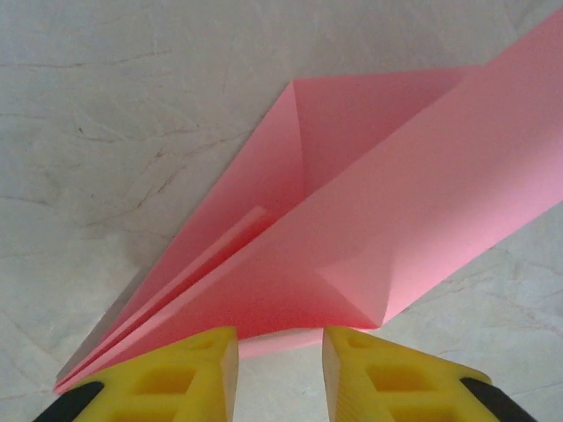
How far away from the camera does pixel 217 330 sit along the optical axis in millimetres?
85

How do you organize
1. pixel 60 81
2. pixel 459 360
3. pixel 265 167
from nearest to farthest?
pixel 60 81 < pixel 265 167 < pixel 459 360

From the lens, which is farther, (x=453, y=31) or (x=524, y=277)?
(x=524, y=277)

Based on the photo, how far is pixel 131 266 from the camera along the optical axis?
12.3 cm

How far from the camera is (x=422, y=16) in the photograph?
0.14 metres

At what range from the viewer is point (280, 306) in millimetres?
130

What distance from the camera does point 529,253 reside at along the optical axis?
0.19 m

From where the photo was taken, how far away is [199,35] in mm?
117

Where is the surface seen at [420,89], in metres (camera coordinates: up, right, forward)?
(0.052, 0.059, 0.148)

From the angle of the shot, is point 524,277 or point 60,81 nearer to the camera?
point 60,81

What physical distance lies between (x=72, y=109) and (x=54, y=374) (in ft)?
0.30

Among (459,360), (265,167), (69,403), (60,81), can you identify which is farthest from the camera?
(459,360)

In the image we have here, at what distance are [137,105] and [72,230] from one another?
0.05 meters

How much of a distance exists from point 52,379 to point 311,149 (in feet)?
0.41

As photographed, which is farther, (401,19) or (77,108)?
(401,19)

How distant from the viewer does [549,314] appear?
0.682 feet

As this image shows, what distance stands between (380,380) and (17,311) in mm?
116

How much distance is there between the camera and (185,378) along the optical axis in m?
0.07

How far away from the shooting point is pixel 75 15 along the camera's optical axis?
10.5cm

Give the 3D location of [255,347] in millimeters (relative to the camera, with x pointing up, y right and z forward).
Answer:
(-56, -11, 143)

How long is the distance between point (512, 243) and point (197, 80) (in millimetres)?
178

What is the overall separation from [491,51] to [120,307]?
19.1cm

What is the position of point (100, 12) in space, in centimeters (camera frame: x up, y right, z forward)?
(6.2, -5.6, 10.7)
